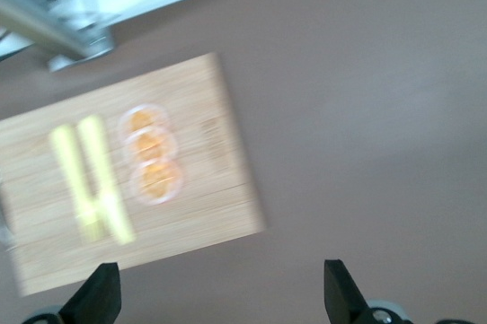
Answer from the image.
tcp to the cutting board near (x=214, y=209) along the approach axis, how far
About 11 in.
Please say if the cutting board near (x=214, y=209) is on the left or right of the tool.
Left.
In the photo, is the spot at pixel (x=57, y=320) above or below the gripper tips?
Below.
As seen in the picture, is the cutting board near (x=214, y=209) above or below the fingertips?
Above.
